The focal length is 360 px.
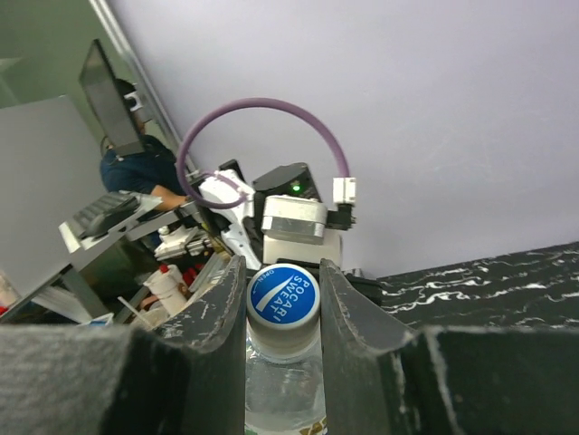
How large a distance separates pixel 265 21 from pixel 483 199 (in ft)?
1.888

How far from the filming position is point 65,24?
88.28 inches

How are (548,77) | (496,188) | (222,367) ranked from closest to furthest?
(222,367), (548,77), (496,188)

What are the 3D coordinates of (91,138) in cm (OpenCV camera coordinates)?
(-145.6, -60.1, 254.2)

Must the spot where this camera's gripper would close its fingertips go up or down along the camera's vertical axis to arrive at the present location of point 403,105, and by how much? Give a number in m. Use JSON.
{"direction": "up", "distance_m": 0.249}

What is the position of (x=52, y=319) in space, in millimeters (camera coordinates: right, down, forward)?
(-1478, 603, 2156)

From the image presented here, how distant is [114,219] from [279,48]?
475 mm

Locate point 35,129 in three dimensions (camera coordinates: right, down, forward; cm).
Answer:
(-158.7, -56.8, 215.9)

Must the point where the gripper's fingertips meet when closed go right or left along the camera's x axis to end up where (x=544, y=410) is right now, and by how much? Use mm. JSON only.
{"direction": "right", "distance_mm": 23}

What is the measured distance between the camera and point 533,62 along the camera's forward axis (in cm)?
61.6

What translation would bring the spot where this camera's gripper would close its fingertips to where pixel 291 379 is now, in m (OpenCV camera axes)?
(0.001, 0.046, -0.003)

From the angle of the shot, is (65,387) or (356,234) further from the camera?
(356,234)

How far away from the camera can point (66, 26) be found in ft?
7.383

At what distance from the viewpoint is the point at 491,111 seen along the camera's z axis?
0.667m

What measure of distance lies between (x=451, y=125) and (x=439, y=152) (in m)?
0.058

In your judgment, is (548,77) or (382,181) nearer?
(548,77)

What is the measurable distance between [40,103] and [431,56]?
2490mm

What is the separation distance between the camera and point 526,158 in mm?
690

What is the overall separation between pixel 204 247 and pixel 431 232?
0.979m

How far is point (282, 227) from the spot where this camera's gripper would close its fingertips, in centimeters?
8.9

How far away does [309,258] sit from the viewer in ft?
0.872

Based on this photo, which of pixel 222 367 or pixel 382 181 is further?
pixel 382 181

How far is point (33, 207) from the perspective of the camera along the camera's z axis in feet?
6.680

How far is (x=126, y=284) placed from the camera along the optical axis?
301.3 centimetres

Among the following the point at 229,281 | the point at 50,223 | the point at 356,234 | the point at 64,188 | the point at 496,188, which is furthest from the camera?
the point at 64,188

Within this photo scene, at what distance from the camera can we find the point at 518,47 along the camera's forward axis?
612 mm

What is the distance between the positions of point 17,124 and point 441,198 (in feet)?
7.866
